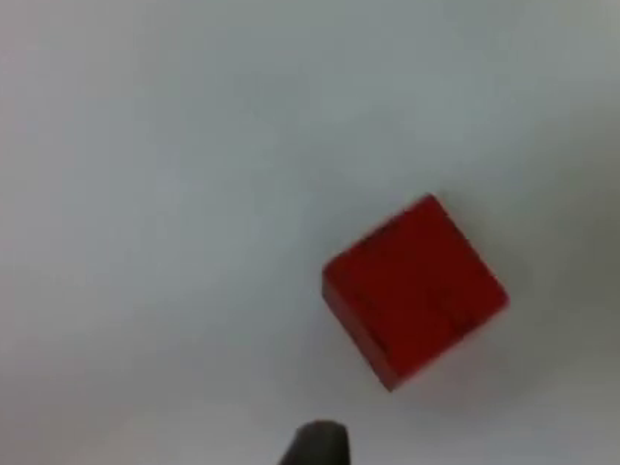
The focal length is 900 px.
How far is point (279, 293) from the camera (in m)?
0.356
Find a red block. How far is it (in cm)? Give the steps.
Position in the image: (415, 290)
Endpoints: (369, 233), (451, 346)
Span in pixels = √((451 - 369)² + (346 - 233)²) = 140 px
Physical span ≈ 4.8 cm
Distance from the camera = focal length × physical span / span in pixels = 900 × 4.8 / 140 = 30.9 cm
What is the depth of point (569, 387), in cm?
35.2
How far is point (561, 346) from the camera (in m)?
0.357
